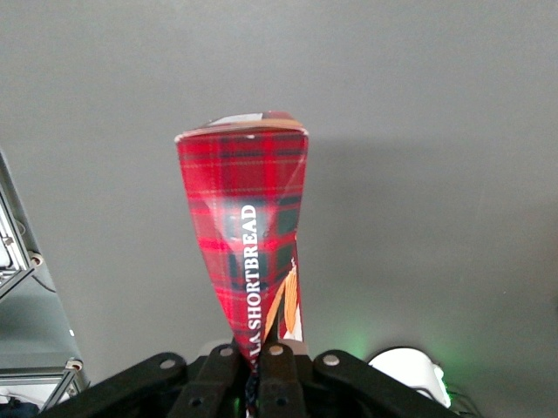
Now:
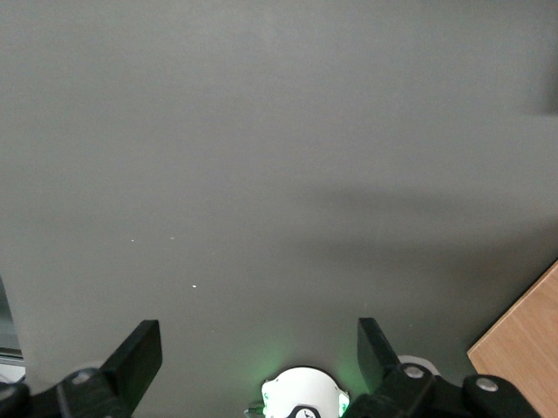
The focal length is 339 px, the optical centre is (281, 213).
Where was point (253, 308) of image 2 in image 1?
[345, 299]
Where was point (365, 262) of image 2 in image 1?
[463, 237]
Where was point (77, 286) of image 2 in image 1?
[149, 304]
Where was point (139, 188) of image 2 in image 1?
hidden
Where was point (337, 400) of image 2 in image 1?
[433, 373]
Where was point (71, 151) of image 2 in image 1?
[138, 156]
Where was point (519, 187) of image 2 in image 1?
out of view
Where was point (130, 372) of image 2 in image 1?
on the gripper
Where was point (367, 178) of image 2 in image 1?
[471, 152]
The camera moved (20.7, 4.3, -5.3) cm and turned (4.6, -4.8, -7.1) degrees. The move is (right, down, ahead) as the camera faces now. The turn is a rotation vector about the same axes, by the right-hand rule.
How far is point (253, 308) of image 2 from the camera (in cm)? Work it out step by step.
Same point in image 1: (345, 299)
Lens distortion: small
With the camera's turn undone = (345, 299) rotated by (-4.6, 4.8, 7.1) degrees = (363, 340)
Shift in x = 363 - 253 = 110 px
Pixels from centre = 363 - 281 = 82 px
Depth = (focal length · move right - pixels from centre · move ahead) / shift = (339 · 20.7 - 82 · (-5.3)) / 110 = (7017.3 - (-434.6)) / 110 = 7451.9 / 110 = 67.7 cm
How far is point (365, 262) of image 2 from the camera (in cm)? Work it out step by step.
Same point in image 1: (463, 237)
Lens distortion: small
With the camera's turn undone = (463, 237) rotated by (-4.6, 4.8, 7.1) degrees = (497, 292)
Shift in x = 497 - 365 = 132 px
Pixels from centre = 497 - 281 = 216 px
Depth = (focal length · move right - pixels from centre · move ahead) / shift = (339 · 20.7 - 216 · (-5.3)) / 132 = (7017.3 - (-1144.8)) / 132 = 8162.1 / 132 = 61.8 cm
